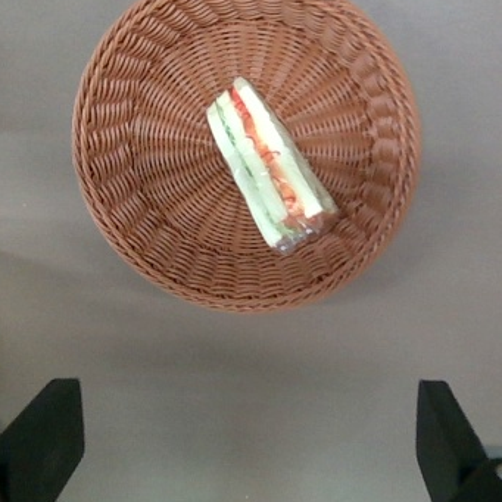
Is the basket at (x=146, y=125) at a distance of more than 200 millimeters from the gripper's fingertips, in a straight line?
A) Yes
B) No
A)
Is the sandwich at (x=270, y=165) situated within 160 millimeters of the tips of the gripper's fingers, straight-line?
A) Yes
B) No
B)
